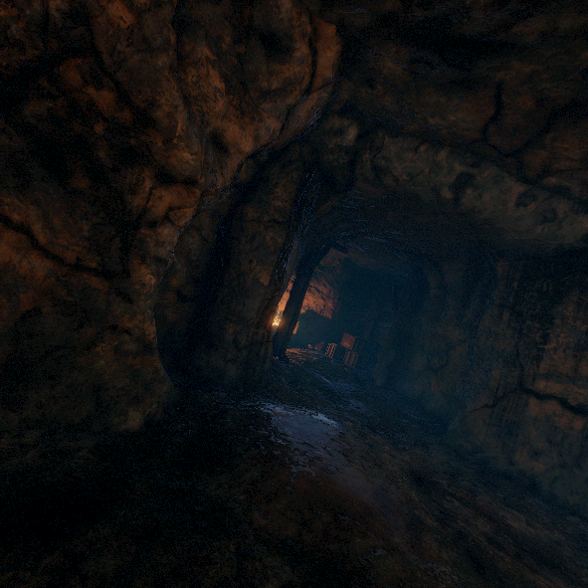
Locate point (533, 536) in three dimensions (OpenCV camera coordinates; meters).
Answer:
(2.96, 2.99, 3.94)

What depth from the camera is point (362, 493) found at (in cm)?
335

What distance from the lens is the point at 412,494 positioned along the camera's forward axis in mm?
3803

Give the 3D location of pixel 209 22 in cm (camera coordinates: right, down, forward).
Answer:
(-91, -292, 337)

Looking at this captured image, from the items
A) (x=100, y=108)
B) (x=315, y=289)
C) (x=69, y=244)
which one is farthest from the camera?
(x=315, y=289)

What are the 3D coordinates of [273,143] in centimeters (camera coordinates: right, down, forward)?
(-34, -249, 522)

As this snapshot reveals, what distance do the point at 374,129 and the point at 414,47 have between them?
1876mm

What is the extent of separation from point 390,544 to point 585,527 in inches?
162

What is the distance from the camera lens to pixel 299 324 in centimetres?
1511

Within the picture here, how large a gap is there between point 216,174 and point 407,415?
24.4 ft

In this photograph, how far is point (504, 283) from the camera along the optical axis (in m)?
7.17

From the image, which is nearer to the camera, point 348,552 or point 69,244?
point 348,552

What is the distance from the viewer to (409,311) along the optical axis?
11.7 m

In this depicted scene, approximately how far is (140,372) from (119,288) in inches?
36.2

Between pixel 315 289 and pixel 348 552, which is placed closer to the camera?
pixel 348 552

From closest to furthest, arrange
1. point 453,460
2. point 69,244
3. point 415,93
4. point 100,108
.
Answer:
point 100,108, point 69,244, point 415,93, point 453,460

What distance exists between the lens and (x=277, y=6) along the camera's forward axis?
3.30m

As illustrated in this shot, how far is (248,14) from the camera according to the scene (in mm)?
3376

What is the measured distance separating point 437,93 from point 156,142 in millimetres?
3827

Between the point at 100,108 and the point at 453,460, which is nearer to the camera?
the point at 100,108

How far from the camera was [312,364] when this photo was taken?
36.5 feet

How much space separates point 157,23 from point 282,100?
1.84 meters

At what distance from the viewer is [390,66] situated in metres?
4.10
